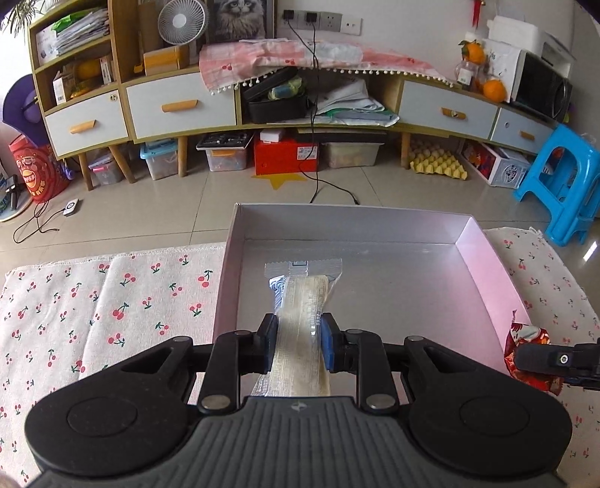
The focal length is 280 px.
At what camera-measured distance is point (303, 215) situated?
0.840 ft

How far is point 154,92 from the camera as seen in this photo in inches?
26.91

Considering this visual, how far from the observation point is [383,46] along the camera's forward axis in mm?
864

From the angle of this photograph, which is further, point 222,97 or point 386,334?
point 222,97

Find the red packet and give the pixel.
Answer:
(521, 338)

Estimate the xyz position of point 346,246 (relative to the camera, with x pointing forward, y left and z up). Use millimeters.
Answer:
(276, -49, 9)

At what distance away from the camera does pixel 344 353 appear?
10.1 cm

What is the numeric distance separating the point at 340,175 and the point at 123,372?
994 mm

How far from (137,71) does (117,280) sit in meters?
0.846

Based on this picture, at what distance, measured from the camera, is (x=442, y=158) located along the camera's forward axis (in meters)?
1.083

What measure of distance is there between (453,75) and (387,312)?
1.170 m

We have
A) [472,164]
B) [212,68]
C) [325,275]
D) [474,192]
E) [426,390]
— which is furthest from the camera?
[472,164]

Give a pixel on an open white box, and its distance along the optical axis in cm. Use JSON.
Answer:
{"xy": [484, 270], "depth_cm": 23.9}

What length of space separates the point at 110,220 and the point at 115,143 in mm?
279

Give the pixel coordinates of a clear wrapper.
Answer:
(304, 297)

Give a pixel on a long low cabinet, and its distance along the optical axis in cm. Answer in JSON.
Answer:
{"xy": [180, 109], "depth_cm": 74.1}

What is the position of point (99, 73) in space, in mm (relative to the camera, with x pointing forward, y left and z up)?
(676, 743, 680)

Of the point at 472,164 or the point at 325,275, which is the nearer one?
the point at 325,275

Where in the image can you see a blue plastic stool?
(563,180)

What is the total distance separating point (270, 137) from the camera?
89.0 cm

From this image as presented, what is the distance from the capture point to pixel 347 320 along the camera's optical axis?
0.221 m

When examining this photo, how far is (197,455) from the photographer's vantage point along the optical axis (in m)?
0.041

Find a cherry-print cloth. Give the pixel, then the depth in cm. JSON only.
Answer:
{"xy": [113, 300], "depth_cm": 21.7}
